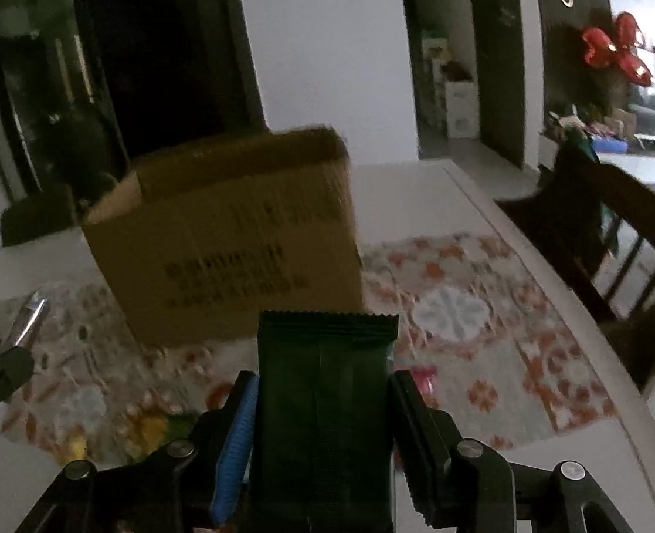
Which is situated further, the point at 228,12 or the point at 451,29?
the point at 451,29

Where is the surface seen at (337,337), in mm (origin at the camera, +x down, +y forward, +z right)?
(24, 122, 3)

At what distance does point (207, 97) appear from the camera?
1412mm

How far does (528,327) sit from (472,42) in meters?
3.453

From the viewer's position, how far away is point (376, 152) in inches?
55.75

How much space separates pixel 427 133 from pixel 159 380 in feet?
12.012

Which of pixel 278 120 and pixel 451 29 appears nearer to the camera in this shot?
pixel 278 120

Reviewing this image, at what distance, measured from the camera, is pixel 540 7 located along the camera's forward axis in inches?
60.80

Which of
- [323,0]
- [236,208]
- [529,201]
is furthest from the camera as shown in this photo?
[323,0]

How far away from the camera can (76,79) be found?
48.87 inches

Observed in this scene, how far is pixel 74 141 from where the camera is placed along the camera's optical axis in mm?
1414

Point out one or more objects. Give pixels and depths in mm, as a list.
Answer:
- dark green snack pack [323,430]: 101 mm

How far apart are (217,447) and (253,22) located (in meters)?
1.420

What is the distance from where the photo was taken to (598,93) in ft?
5.757

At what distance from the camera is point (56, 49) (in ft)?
3.736

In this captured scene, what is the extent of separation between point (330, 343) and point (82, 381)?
329mm

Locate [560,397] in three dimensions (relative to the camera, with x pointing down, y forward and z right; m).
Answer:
(0.097, 0.220, 0.177)

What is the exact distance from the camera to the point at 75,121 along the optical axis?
135.8cm
